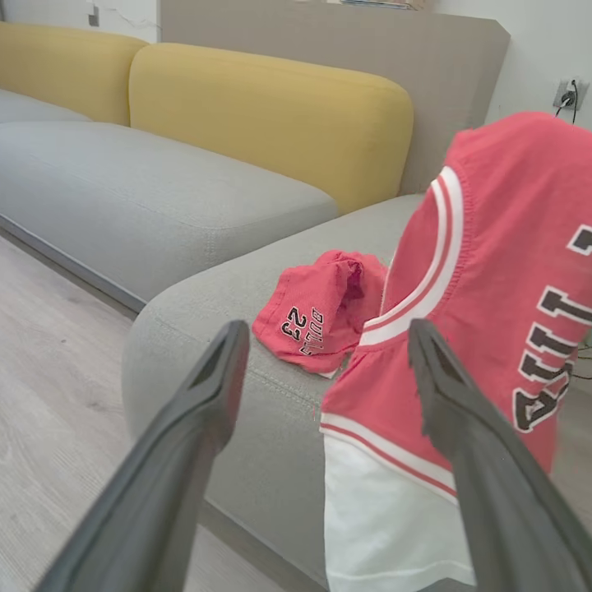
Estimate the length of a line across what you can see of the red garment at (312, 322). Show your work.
Actual size: about 14.0 cm
Edge pixels: (289, 362), (353, 253)
Apparent size = sqrt((353 - 289)^2 + (362 - 253)^2) = 126 px
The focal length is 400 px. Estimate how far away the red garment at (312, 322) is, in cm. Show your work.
Depth = focal length * actual size / apparent size = 400 * 14.0 / 126 = 44.4 cm
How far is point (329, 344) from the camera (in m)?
0.442
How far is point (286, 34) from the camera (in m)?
1.503
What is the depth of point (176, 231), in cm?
83.9
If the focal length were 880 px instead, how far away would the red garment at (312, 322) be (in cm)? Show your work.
Depth = focal length * actual size / apparent size = 880 * 14.0 / 126 = 97.8 cm
